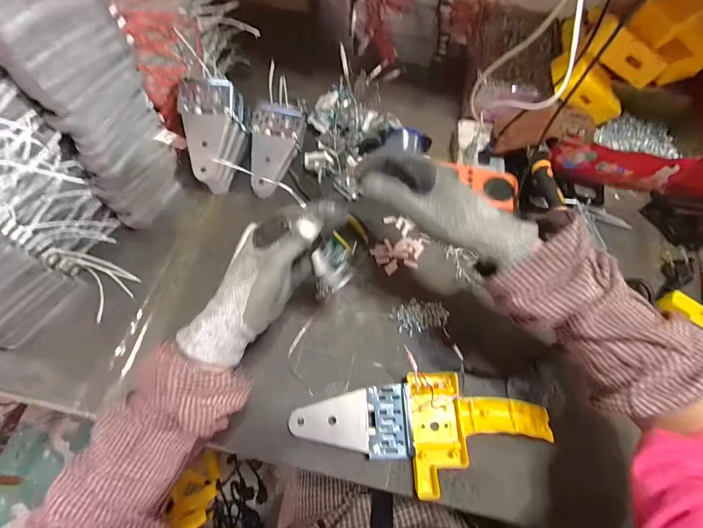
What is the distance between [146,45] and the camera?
0.44m

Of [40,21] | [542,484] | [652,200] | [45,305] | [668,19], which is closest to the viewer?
[40,21]

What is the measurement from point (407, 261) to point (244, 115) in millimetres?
334

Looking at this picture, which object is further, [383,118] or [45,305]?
[383,118]

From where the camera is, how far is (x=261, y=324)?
1.059ft

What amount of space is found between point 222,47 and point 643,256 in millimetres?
769

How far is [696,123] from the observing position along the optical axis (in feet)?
1.75

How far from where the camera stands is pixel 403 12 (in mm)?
604

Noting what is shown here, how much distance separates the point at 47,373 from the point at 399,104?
0.67m

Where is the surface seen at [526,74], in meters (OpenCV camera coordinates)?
(0.297, -0.321, 0.598)

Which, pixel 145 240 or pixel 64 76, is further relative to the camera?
pixel 145 240

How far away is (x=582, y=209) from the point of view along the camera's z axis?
1.823 ft

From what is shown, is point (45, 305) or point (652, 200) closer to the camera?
point (45, 305)

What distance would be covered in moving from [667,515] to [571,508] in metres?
0.24

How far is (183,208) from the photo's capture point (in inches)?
21.12

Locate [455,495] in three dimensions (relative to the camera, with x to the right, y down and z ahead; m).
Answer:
(0.116, 0.258, 0.392)

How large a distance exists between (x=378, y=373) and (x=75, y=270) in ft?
1.40

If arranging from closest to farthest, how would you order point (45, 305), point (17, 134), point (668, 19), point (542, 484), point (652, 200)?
point (17, 134) → point (542, 484) → point (45, 305) → point (668, 19) → point (652, 200)

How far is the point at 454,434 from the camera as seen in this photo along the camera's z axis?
41.1 centimetres

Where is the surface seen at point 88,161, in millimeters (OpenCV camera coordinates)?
(-296, -116, 396)

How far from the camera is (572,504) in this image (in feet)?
1.45

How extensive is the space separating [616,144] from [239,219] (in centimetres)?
60.7

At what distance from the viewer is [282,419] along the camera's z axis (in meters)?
0.41
